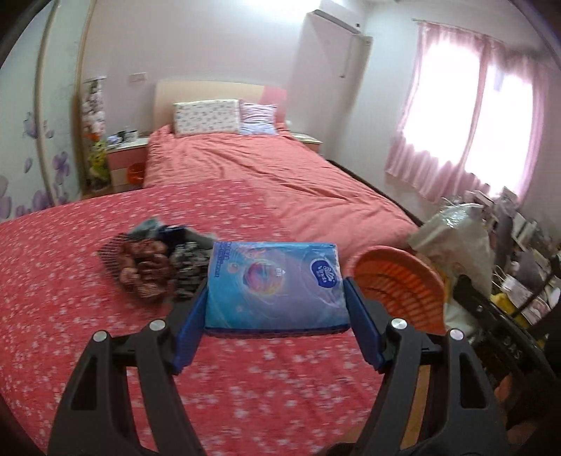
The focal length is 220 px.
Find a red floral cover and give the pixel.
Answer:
(70, 281)

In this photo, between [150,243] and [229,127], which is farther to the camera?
[229,127]

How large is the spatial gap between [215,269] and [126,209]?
1.317 ft

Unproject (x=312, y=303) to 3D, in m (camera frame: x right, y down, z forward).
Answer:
(0.016, 0.036, 0.102)

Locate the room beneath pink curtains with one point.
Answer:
(466, 116)

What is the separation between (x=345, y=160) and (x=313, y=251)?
10.632 feet

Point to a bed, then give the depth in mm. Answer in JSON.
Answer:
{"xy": [281, 175], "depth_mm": 1318}

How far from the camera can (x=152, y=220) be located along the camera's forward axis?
0.319 m

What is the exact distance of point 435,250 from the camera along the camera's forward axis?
161 mm

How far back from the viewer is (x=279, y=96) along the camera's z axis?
2163mm

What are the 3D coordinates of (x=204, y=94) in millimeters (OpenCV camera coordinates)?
(-743, -1342, 1739)

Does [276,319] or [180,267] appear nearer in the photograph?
[276,319]

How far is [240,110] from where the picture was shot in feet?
6.418

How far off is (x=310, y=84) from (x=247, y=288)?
291.5 centimetres

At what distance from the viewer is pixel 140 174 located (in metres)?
1.514

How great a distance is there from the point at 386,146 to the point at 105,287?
2940 mm

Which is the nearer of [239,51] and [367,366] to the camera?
[367,366]

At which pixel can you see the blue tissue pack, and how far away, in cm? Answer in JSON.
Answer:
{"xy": [275, 284], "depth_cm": 10.6}

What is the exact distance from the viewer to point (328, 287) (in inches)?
4.21

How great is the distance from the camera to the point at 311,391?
0.188 m

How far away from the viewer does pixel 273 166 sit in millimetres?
1423
